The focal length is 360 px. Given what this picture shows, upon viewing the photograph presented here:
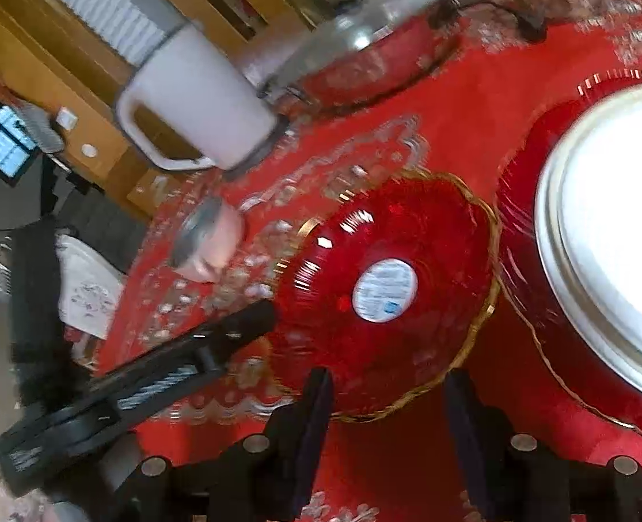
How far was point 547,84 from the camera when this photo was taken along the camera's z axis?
226 mm

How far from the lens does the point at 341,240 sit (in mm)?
243

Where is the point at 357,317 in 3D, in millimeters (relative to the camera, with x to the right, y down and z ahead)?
(23, 36, 224)

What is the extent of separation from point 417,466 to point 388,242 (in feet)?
0.469

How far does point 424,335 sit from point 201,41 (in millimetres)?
488

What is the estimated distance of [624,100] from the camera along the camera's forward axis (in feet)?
0.345

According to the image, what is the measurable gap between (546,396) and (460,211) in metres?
0.112

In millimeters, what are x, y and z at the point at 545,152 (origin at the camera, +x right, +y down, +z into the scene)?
(108, -56, 144)

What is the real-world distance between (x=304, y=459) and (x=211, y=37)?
3.846 feet

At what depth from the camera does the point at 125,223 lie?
3003mm

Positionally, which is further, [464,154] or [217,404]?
[217,404]

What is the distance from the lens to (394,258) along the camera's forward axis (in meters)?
0.229

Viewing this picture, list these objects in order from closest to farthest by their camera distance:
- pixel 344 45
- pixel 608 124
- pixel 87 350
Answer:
pixel 608 124 → pixel 344 45 → pixel 87 350

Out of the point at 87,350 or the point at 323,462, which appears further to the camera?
the point at 87,350

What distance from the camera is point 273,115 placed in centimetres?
52.0

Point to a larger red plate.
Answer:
[566,378]

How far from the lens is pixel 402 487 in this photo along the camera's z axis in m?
0.146

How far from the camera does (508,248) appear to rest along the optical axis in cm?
13.0
